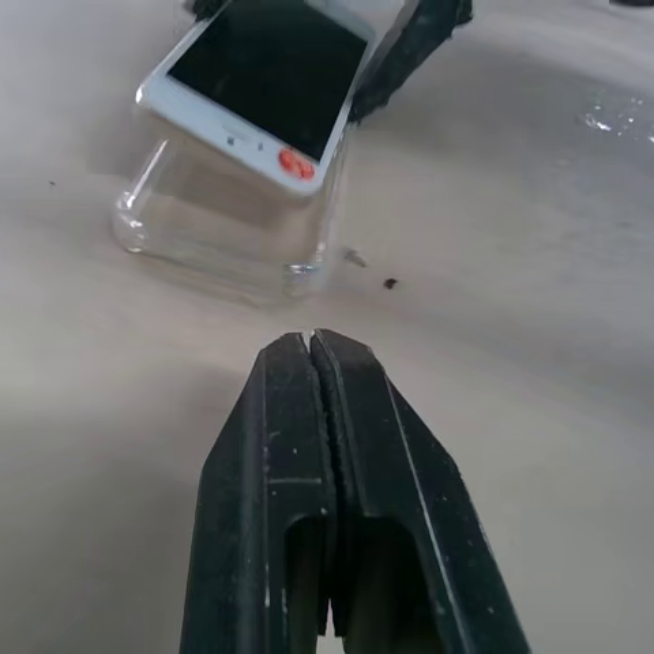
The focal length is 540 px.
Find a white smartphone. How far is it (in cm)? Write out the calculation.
Location: (279, 108)
Opposite edges: (193, 28), (346, 118)
Size in pixels = √((346 - 193)² + (118 - 28)²) = 178 px
Physical size ≈ 5.3 cm
Depth = focal length × physical size / size in pixels = 540 × 5.3 / 178 = 16.1 cm
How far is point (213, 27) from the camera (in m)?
0.161
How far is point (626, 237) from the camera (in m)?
0.190
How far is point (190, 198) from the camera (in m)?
0.153
